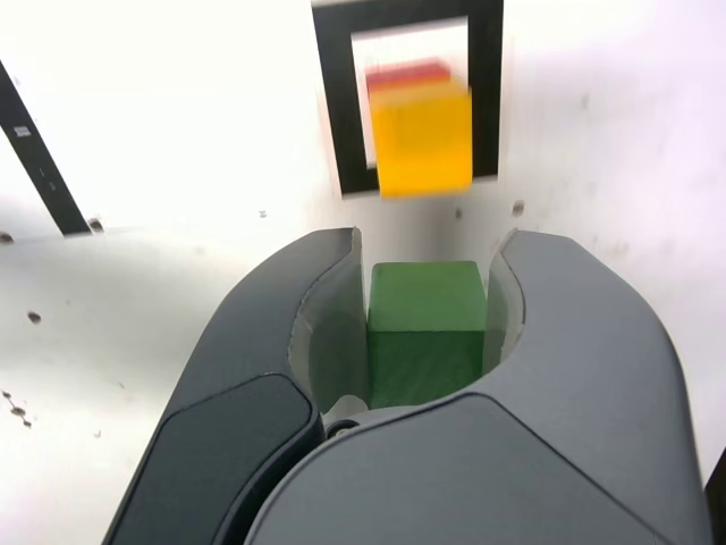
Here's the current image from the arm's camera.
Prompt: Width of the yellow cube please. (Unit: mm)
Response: The yellow cube: about 39mm.

